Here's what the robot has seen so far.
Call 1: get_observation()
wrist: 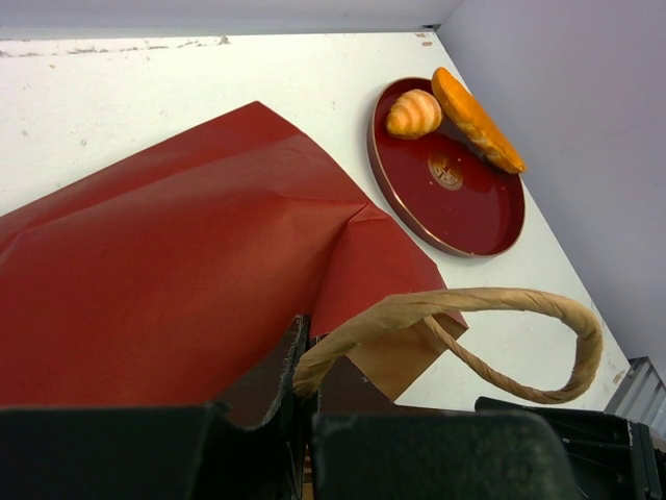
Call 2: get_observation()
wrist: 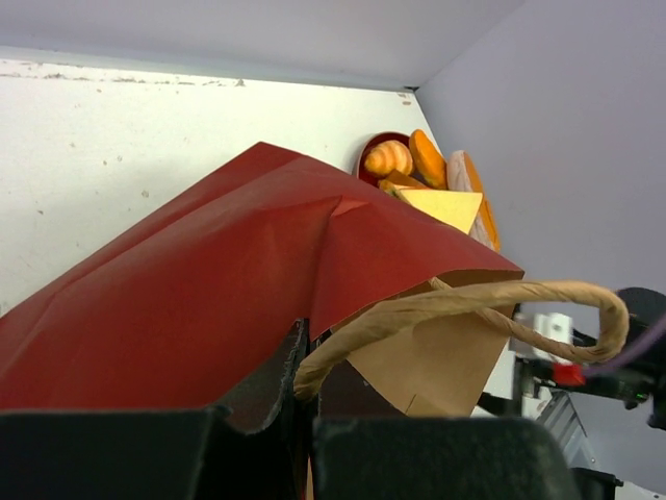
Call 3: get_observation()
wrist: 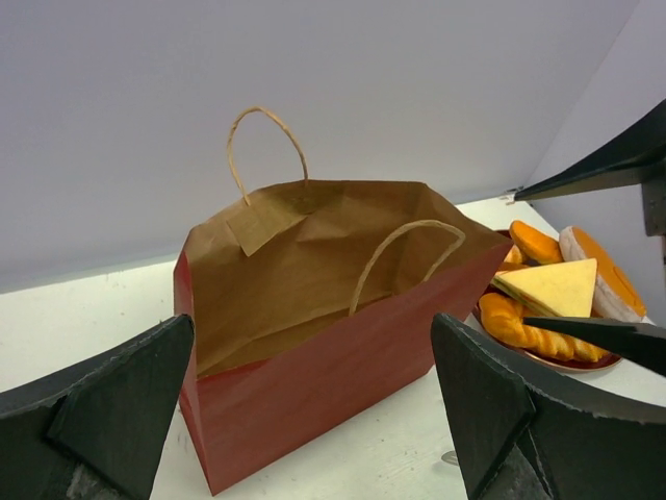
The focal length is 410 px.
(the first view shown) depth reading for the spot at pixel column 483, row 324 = 54.9 centimeters
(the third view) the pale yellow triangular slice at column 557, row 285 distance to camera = 59.9 centimeters
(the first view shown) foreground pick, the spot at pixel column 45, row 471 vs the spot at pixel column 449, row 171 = The spot at pixel column 45, row 471
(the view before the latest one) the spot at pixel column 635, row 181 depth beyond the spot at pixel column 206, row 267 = 50.1 centimeters
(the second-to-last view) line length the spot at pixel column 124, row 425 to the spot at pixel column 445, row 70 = 98.2 centimeters
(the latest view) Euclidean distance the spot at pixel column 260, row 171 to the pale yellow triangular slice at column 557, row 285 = 47.8 centimeters
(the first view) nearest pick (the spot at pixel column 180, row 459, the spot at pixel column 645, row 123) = The spot at pixel column 180, row 459
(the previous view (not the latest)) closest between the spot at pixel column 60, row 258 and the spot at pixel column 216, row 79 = The spot at pixel column 60, row 258
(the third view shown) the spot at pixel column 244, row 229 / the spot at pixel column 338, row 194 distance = 11.7 centimeters
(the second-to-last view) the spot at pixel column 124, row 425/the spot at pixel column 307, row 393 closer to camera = The spot at pixel column 124, row 425
